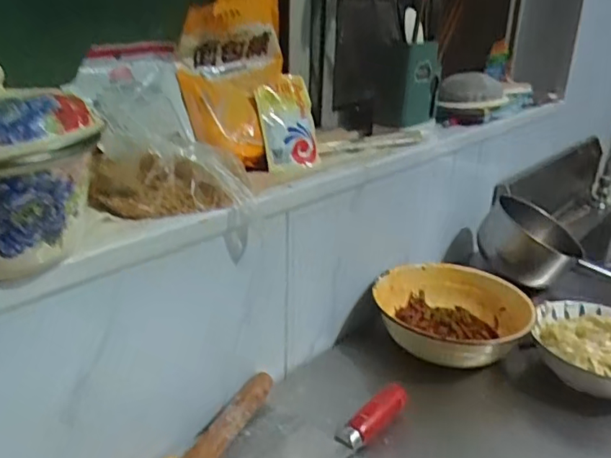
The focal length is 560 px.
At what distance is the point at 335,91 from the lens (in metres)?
0.84

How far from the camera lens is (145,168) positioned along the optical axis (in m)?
0.53

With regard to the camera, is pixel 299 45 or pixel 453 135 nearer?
pixel 299 45

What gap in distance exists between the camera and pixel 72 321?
0.47 metres

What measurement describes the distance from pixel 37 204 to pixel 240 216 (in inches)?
8.23

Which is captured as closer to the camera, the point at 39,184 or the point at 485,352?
the point at 39,184

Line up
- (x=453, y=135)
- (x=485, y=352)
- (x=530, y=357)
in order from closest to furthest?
(x=485, y=352) → (x=530, y=357) → (x=453, y=135)

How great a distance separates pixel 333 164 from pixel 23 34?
413mm

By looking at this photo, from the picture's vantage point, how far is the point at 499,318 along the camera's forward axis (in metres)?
0.79

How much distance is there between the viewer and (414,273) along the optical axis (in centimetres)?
83.7

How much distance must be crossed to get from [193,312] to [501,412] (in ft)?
1.30

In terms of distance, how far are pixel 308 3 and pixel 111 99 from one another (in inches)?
12.43

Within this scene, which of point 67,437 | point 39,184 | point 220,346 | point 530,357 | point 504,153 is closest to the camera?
point 39,184

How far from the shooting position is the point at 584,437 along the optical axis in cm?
67.8

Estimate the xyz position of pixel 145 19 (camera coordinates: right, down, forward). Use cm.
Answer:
(-17.6, -23.1, 62.0)

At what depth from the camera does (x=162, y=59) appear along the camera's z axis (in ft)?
2.04

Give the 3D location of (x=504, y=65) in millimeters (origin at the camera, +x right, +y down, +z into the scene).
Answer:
(389, -320, 1096)

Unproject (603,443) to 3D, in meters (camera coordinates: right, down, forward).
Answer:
(0.358, 0.258, 0.675)

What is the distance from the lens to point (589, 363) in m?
0.66

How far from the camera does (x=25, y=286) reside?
0.42 meters

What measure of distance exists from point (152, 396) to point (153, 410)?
0.056 feet

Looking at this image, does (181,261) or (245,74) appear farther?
(245,74)

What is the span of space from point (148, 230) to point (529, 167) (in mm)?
909
